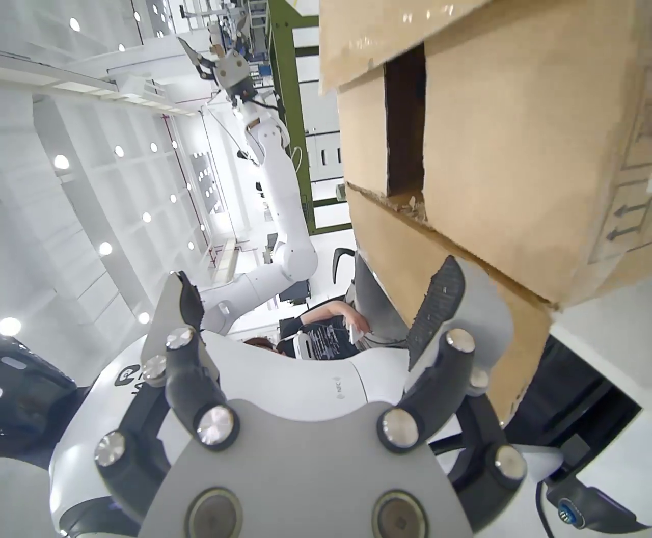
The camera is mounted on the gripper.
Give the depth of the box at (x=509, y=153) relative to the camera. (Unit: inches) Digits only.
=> 4.2
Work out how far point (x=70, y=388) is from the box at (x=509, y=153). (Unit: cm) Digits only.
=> 61.0
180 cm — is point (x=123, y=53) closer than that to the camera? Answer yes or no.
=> no
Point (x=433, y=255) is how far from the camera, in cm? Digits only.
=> 18.4
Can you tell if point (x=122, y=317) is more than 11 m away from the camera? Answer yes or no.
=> no
